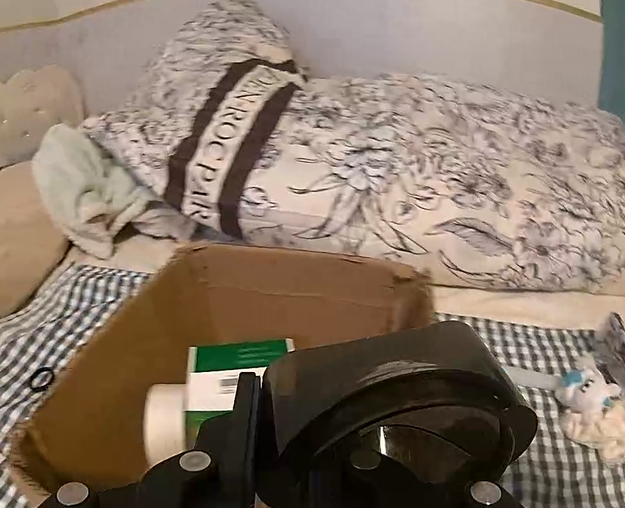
Query: How far is the open cardboard box at (135, 332) from me, looking through this camera?
(1) 289 mm
(2) 196 mm
Result: 1
Query: What depth does the camera see the floral duvet at (418, 176) at?
(1) 562 mm
(2) 391 mm
Result: 1
Query: Hey, which is nearer the camera, the white toy at (589, 390) or the black roll-shaped dispenser at (393, 390)?
(1) the white toy
(2) the black roll-shaped dispenser
Result: 2
Query: Estimate the distance from the camera to the spot at pixel (404, 288).
(1) 337 mm
(2) 202 mm
Result: 1
Query: Which of the spot at pixel (500, 189) or the spot at pixel (542, 428) is the shorter distance from the camera?
(1) the spot at pixel (500, 189)
(2) the spot at pixel (542, 428)
Result: 2
Query: From the camera, how far is the spot at pixel (317, 256)?
(1) 347 mm
(2) 654 mm
Result: 1
Query: Distance, the open cardboard box at (135, 332) to the white toy at (589, 390)?
(1) 449 mm
(2) 53 mm
(3) 220 mm
(4) 108 mm
Result: 1
